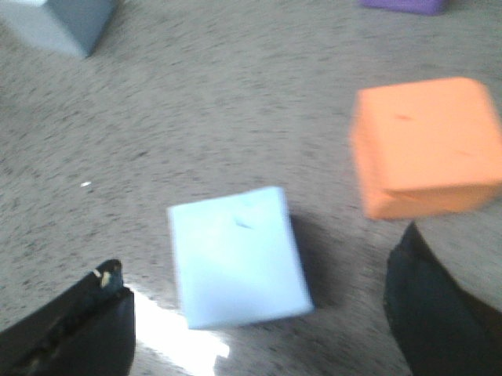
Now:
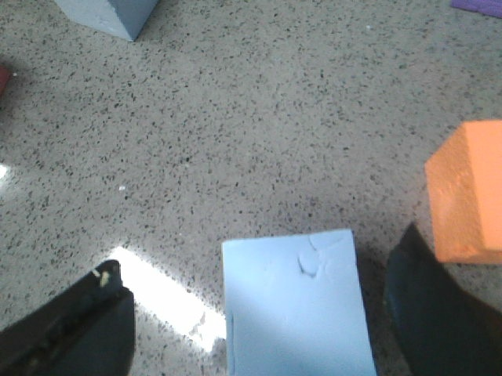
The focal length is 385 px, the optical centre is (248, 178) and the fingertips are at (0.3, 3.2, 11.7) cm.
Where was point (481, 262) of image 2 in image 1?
[401, 212]
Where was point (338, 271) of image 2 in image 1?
[269, 220]
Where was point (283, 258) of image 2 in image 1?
[222, 215]
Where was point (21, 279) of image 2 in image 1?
out of view
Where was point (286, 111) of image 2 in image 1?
[228, 105]
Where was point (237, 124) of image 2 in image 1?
[186, 119]
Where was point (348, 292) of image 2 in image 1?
[279, 238]
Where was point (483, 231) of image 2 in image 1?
[390, 177]
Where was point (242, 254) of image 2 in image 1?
[188, 216]
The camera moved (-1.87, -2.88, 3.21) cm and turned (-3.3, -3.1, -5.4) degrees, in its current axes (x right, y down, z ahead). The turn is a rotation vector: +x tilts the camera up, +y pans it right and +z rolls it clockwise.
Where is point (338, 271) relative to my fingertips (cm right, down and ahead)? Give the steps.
In image 1: (269, 220)
Lens distortion: small
Without the rotation = (269, 220) rotated by (3.3, 3.1, 5.4) degrees = (287, 201)
Shift in y = 201 - 271 = -70 px
Pixels from centre = 201 - 178 = 23 px
Depth = (focal length * move down - pixels from centre * move ahead) / shift = (385 * (-2.88) - 23 * 3.21) / (-70) = (-1108.8 - 73.83) / (-70) = -1182.63 / (-70) = 16.9 cm
Right of the camera = (x - centre x) * depth / focal length = (338 - 248) * 16.9 / 385 = 4.0 cm
Down from the camera = (y - centre y) * depth / focal length = (271 - 178) * 16.9 / 385 = 4.1 cm
Offset = (right, down, depth) - fingertips = (4.0, 4.1, 16.9) - (0.3, 3.2, 11.7) = (3.7, 0.9, 5.2) cm
Between the fingers? no
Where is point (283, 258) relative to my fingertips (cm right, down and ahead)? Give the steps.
In image 1: (222, 215)
Lens distortion: small
Without the rotation = (222, 215) rotated by (3.3, 3.1, 5.4) degrees = (241, 191)
Shift in y = 191 - 258 = -67 px
Pixels from centre = 191 - 178 = 13 px
Depth = (focal length * move down - pixels from centre * move ahead) / shift = (385 * (-2.88) - 13 * 3.21) / (-67) = (-1108.8 - 41.73) / (-67) = -1150.53 / (-67) = 17.2 cm
Right of the camera = (x - centre x) * depth / focal length = (283 - 248) * 17.2 / 385 = 1.6 cm
Down from the camera = (y - centre y) * depth / focal length = (258 - 178) * 17.2 / 385 = 3.6 cm
Offset = (right, down, depth) - fingertips = (1.6, 3.6, 17.2) - (0.3, 3.2, 11.7) = (1.3, 0.4, 5.5) cm
Between the fingers? no
